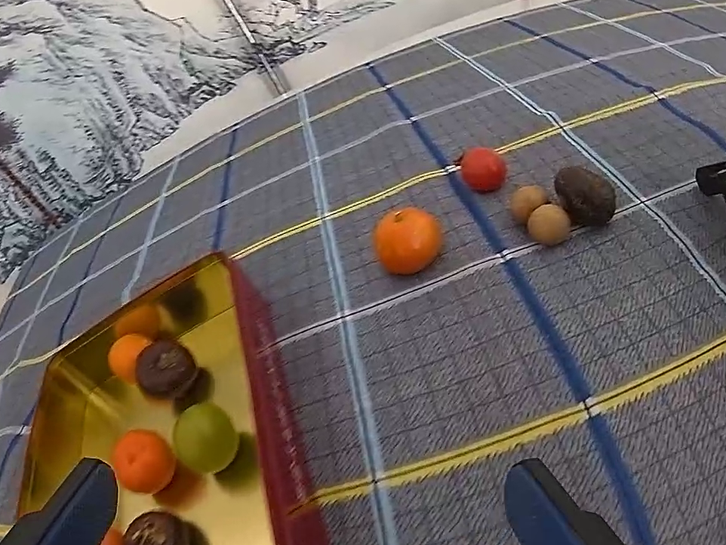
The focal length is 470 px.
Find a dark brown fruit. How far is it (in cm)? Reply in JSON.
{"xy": [587, 195], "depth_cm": 21.9}
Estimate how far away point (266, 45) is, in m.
0.681
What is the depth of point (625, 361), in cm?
18.0
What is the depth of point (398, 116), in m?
0.420
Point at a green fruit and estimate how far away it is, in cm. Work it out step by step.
Location: (206, 437)
Endpoints: (180, 414), (229, 464)
Size in pixels = sqrt((229 - 180)**2 + (464 - 414)**2) = 70 px
Physical size ~ 3.7 cm
Depth = focal length * physical size / size in pixels = 470 * 3.7 / 70 = 24.8 cm
